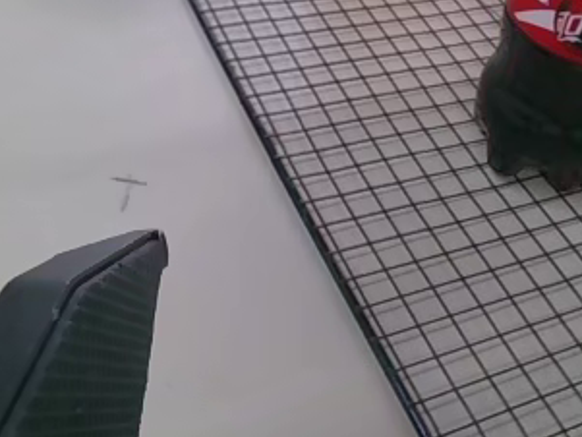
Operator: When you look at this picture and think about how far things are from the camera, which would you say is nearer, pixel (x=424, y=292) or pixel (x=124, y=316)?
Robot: It looks like pixel (x=124, y=316) is nearer.
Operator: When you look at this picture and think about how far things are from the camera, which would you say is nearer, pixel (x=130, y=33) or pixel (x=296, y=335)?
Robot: It looks like pixel (x=296, y=335) is nearer.
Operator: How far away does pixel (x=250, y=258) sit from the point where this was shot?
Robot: Around 271 mm.
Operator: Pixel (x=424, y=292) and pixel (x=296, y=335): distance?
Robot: Somewhere around 48 mm.
